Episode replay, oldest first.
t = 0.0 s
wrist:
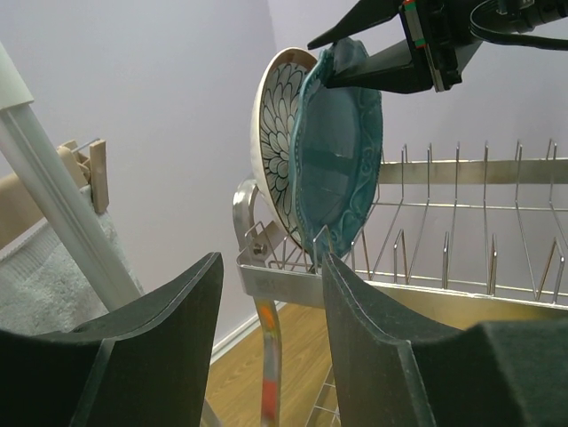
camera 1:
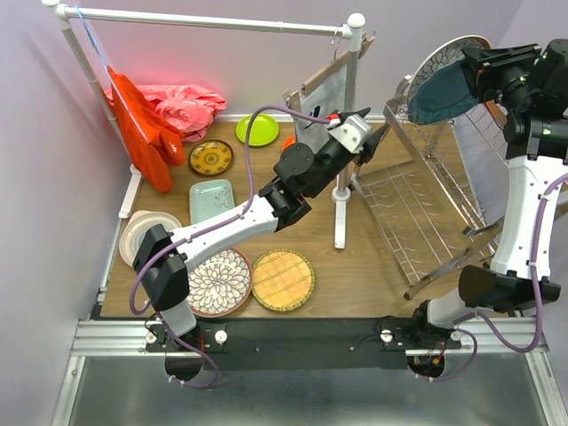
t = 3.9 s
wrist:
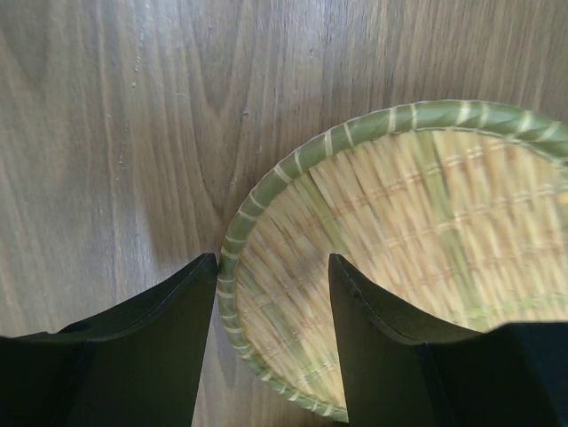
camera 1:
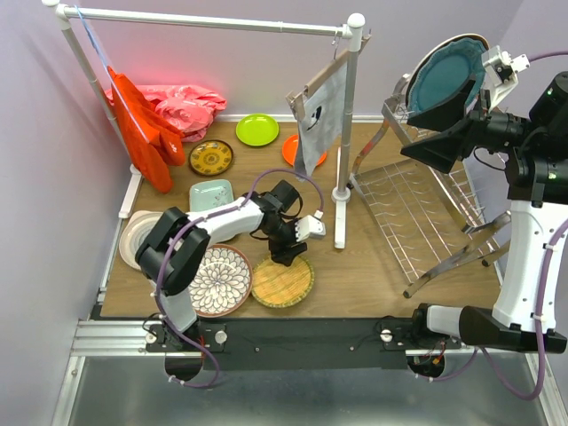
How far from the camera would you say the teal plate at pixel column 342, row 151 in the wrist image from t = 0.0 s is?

The camera is 33.6 cm from the teal plate at pixel column 342, row 151 in the wrist image from t = 0.0 s.

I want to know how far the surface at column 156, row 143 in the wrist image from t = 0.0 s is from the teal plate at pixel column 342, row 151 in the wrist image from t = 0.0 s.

That's roughly 35.9 cm.

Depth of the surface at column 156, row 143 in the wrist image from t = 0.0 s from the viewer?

Around 56.9 cm.

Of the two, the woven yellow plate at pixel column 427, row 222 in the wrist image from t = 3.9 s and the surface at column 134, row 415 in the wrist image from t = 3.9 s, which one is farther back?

the woven yellow plate at pixel column 427, row 222 in the wrist image from t = 3.9 s

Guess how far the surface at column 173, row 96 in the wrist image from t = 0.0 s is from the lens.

I'd estimate 57.2 cm.

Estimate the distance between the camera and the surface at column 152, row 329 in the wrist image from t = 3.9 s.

Close to 7.9 cm.

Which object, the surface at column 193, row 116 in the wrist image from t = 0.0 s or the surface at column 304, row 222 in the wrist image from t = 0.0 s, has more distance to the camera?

The surface at column 193, row 116 in the wrist image from t = 0.0 s is further.

